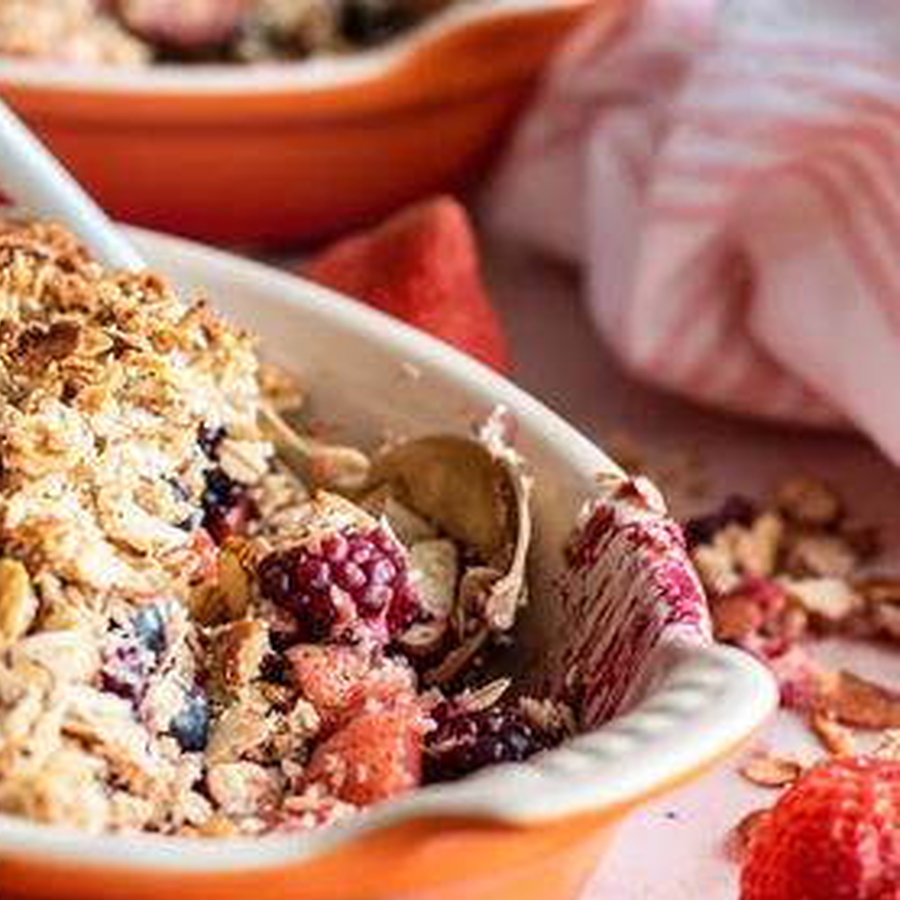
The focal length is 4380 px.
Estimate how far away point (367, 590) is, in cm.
60.7
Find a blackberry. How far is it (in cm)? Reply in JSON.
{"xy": [341, 584], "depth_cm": 60.7}
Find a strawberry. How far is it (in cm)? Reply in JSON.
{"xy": [419, 276], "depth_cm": 71.4}
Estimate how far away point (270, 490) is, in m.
0.643
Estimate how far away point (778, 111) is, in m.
0.726
